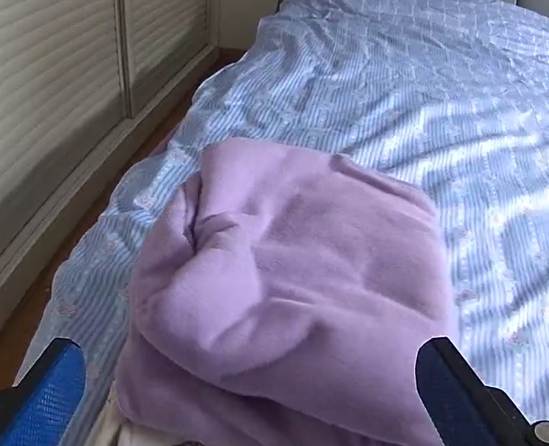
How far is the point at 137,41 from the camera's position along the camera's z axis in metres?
1.415

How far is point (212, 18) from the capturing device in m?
2.066

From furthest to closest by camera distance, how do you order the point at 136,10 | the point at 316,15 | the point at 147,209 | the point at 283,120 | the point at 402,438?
the point at 136,10 > the point at 316,15 > the point at 283,120 > the point at 147,209 > the point at 402,438

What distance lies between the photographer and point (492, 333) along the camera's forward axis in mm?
363

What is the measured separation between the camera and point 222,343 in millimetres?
165

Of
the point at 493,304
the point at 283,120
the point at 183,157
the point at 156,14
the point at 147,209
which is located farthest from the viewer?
the point at 156,14

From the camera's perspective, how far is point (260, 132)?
1.940ft

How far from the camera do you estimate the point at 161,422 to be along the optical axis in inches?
7.21

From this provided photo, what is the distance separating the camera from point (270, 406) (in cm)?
18.5

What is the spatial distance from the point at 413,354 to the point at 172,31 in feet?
5.907

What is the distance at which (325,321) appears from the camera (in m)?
0.178

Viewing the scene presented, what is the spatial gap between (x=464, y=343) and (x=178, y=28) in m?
1.785

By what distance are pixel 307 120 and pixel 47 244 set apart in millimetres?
822

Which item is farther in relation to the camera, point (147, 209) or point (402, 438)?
point (147, 209)

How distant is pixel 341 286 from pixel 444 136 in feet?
1.619

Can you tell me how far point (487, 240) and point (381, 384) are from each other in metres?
0.349

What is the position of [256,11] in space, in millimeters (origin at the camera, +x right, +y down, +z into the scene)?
(-81, -1059, 2033)

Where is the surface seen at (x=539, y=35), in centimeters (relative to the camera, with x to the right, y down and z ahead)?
(89.6, -62.2, 118.7)

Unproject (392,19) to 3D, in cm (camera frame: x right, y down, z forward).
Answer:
(35.2, -59.5, 116.7)

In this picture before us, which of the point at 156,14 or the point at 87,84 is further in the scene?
the point at 156,14

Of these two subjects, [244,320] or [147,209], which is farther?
[147,209]

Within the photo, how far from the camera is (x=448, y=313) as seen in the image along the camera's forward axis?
0.701 ft

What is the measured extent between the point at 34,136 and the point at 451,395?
3.807ft
